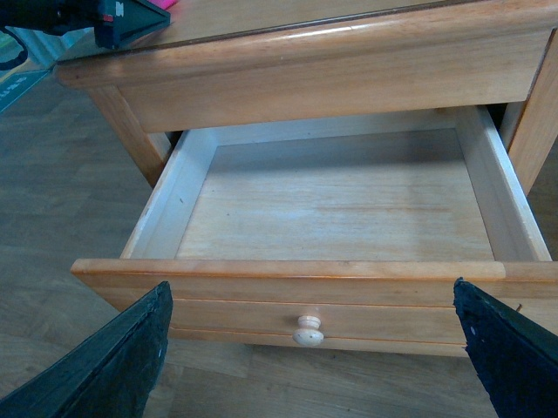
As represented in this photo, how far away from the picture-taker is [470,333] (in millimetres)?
93

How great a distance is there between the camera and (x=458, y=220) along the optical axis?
1.173 ft

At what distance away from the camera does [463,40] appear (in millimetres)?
255

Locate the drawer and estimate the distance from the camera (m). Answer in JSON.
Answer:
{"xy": [392, 314], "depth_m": 0.255}

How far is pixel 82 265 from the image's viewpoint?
0.941 ft

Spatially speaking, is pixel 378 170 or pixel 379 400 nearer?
pixel 378 170

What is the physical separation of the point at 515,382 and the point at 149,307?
3.40 inches

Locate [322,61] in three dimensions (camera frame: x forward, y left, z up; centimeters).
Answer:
(28.1, -3.5, 12.4)

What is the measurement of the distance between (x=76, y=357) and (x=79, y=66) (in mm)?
322

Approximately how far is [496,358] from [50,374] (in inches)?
3.81

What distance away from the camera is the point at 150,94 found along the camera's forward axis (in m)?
0.330

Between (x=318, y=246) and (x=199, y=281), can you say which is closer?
(x=199, y=281)

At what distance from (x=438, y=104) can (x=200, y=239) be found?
11.20 inches

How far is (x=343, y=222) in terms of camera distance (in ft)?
1.263

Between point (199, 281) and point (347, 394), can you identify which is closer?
point (199, 281)

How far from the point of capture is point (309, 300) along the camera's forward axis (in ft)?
0.842

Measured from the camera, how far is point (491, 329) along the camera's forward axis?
0.084 metres

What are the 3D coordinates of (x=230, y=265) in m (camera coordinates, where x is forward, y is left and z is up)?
(0.250, 0.035, -0.037)
